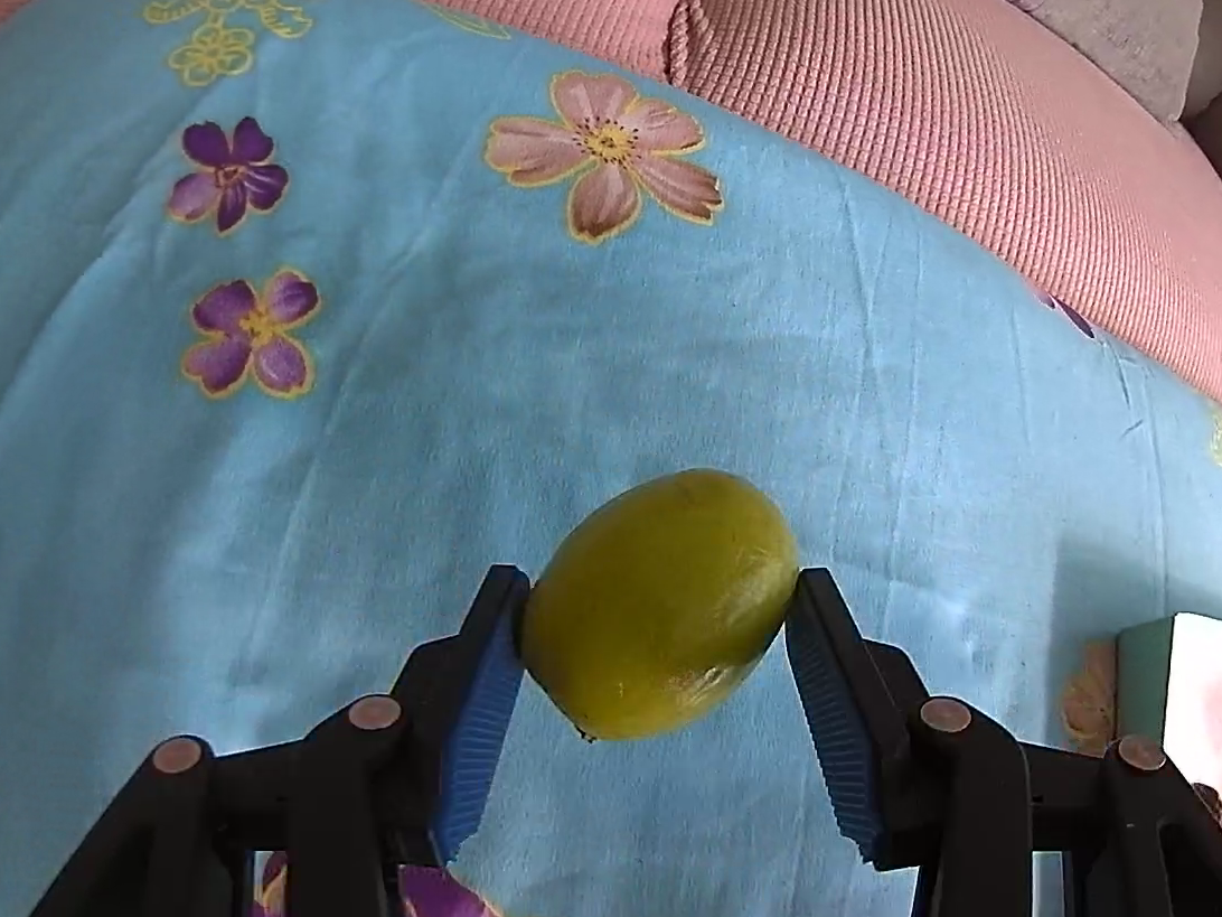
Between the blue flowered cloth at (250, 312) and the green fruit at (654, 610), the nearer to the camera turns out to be the green fruit.
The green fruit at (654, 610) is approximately 5 centimetres in width.
